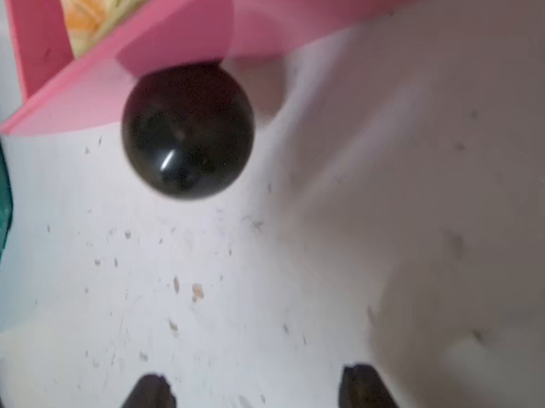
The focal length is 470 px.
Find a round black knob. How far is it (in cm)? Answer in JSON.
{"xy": [188, 127], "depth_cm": 9.5}
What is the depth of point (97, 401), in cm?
23.5
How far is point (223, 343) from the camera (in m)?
0.147
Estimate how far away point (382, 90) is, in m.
0.098
